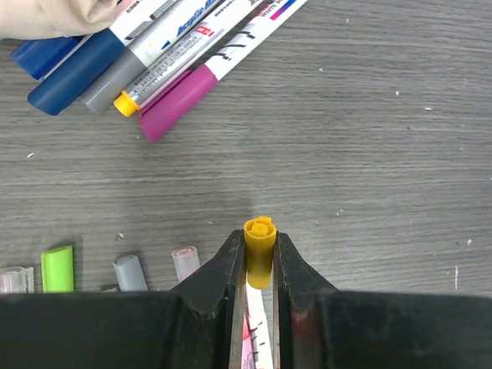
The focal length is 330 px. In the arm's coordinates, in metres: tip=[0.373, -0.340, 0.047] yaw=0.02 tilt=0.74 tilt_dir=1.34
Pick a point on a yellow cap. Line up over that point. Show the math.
Yellow cap: at (259, 230)
Going straight down, the gripper lands at: (245, 225)
Error right in the picture ≈ -0.005 m, after correcting for the viewing angle (in raw pixels, the point is right of the landing spot)
Error up in the picture ≈ 0.010 m
Picture right, in the arm's axes = (cos(yaw), sin(yaw)) = (cos(0.02), sin(0.02)) = (1.000, 0.020)
Picture up, in the arm's axes = (-sin(yaw), cos(yaw)) = (-0.020, 1.000)
Move = error right × picture right + error up × picture up = -0.005 × (1.000, 0.020) + 0.010 × (-0.020, 1.000) = (-0.005, 0.010) m
New position = tip + move = (0.373, -0.340) + (-0.005, 0.010) = (0.368, -0.330) m
Distance to move = √((-0.005)² + 0.010²) = 0.011 m
Lined up before the move (within 0.02 m)? 0.011 < 0.02, so yes
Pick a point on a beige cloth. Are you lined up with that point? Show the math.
Beige cloth: at (18, 18)
Going straight down, the gripper lands at: (245, 225)
Error right in the picture ≈ -0.084 m
Error up in the picture ≈ 0.083 m
Picture right, in the arm's axes = (cos(yaw), sin(yaw)) = (cos(0.02), sin(0.02)) = (1.000, 0.020)
Picture up, in the arm's axes = (-sin(yaw), cos(yaw)) = (-0.020, 1.000)
Move = error right × picture right + error up × picture up = -0.084 × (1.000, 0.020) + 0.083 × (-0.020, 1.000) = (-0.086, 0.081) m
New position = tip + move = (0.373, -0.340) + (-0.086, 0.081) = (0.287, -0.259) m
Distance to move = √((-0.086)² + 0.081²) = 0.118 m
Lined up (within 0.02 m)? 0.118 ≥ 0.02, so no
